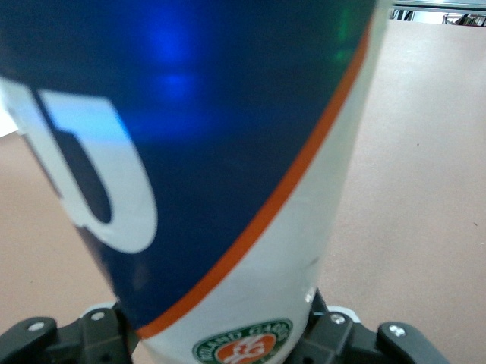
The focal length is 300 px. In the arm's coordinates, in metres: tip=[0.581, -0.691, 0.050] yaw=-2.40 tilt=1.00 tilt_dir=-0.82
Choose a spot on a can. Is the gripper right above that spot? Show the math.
Can: pixel (176, 120)
Going straight down, the gripper lands at: (231, 341)
Gap right in the picture: about 0.003 m
Gap up in the picture: about -0.053 m (measured parallel to the ground, though from here the point appears above the landing spot)
Picture right, in the arm's axes = (cos(yaw), sin(yaw)) = (cos(-2.40), sin(-2.40)) = (-0.737, -0.675)
Picture up, in the arm's axes = (-sin(yaw), cos(yaw)) = (0.675, -0.737)
Move = gap right * picture right + gap up * picture up = 0.003 * (-0.737, -0.675) + (-0.053) * (0.675, -0.737) = (-0.038, 0.037) m
Goal = tip + move = (0.581, -0.691) + (-0.038, 0.037) = (0.543, -0.654) m
Length of the move = sqrt((-0.038)^2 + 0.037^2) = 0.053 m
Lined up (within 0.02 m)? 0.053 >= 0.02, so no
